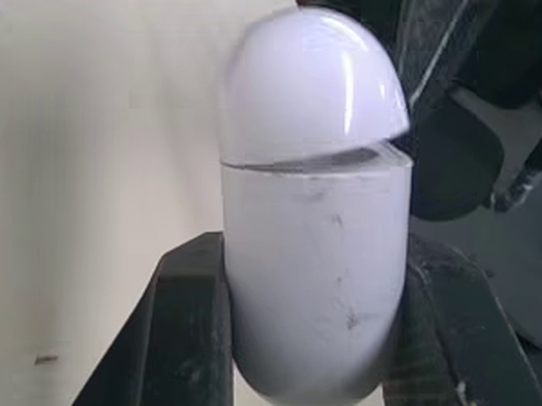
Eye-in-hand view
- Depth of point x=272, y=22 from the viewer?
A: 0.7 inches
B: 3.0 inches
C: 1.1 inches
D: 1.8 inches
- B
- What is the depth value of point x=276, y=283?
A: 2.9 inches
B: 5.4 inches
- A
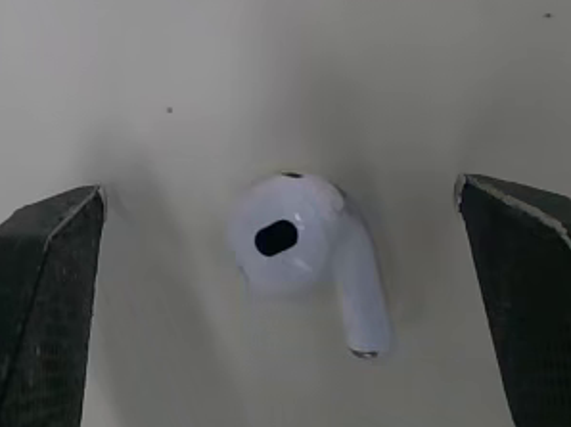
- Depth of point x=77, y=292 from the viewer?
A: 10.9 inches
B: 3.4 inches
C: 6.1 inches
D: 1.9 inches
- B
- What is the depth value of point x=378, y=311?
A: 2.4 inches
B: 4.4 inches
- B
